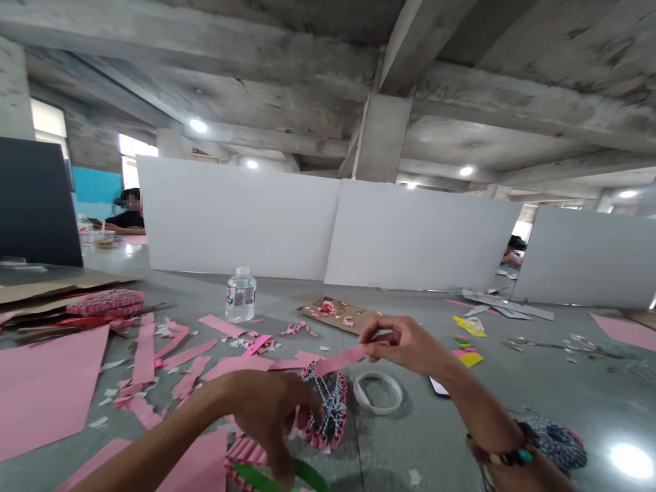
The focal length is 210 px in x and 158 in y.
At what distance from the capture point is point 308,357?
0.497 m

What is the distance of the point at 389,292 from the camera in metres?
0.983

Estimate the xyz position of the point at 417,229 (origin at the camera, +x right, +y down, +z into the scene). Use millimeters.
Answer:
(400, -97, 915)

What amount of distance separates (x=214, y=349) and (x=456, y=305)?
89.8 centimetres

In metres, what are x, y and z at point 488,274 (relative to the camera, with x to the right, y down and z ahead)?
(0.837, 0.196, 1.041)

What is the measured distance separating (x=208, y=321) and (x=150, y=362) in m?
0.171

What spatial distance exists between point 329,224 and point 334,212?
6.7cm

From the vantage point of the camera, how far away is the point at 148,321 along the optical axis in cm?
63.9

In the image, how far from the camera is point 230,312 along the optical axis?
64.9cm

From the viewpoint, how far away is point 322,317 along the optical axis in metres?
0.680

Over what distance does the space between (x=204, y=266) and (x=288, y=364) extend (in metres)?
0.808

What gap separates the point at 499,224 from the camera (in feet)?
3.029

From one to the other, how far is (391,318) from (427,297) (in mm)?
782

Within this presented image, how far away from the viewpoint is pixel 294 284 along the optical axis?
39.41 inches

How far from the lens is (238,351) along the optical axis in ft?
1.673

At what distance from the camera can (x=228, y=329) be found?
1.975ft

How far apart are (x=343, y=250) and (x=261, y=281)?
0.427 meters

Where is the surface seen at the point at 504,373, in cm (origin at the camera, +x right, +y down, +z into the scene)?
(43.3, 41.1, 48.9)
